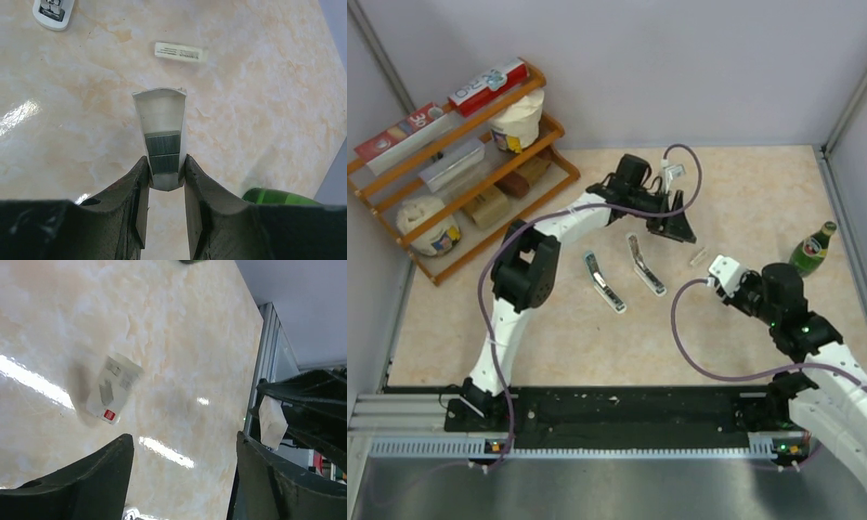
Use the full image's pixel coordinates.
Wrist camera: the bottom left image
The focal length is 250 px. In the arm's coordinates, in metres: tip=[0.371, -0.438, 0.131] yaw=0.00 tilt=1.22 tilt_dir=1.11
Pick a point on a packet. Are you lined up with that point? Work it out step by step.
Packet: at (113, 388)
Spot straight below the gripper: (90, 439)
Offset right in the image ≈ -0.003 m
Offset up in the image ≈ 0.041 m
Image right, in the arm's axes = (cos(yaw), sin(yaw)) = (cos(0.00), sin(0.00)) = (1.000, 0.000)
Image up, in the arm's axes = (-sin(yaw), cos(yaw)) = (0.000, 1.000)
Move = offset right × image right + offset up × image up = -0.003 × (1.000, 0.000) + 0.041 × (0.000, 1.000) = (-0.003, 0.041) m
Target = tip + move = (0.371, -0.438) + (-0.003, 0.041) = (0.368, -0.397) m
Distance to move = √((-0.003)² + 0.041²) = 0.041 m
Lined up (within 0.02 m)? 0.041 ≥ 0.02, so no
